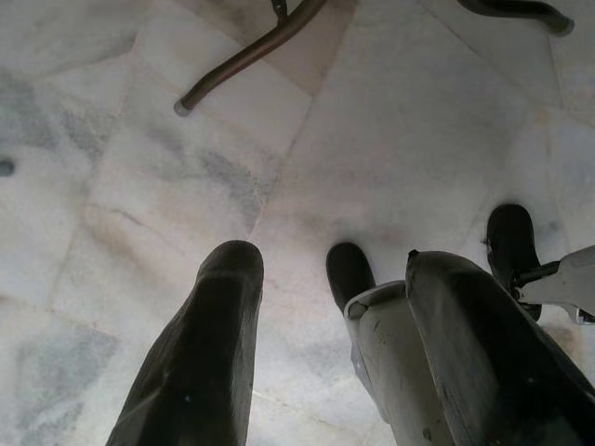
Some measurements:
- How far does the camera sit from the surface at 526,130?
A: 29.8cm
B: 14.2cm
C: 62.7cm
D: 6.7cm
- C: 62.7cm
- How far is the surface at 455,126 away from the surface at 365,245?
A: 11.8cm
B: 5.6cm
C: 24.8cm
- C: 24.8cm
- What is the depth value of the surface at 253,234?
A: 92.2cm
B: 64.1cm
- B: 64.1cm
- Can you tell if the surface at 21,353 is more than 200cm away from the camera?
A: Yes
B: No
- B: No
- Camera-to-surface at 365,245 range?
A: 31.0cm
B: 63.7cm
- B: 63.7cm
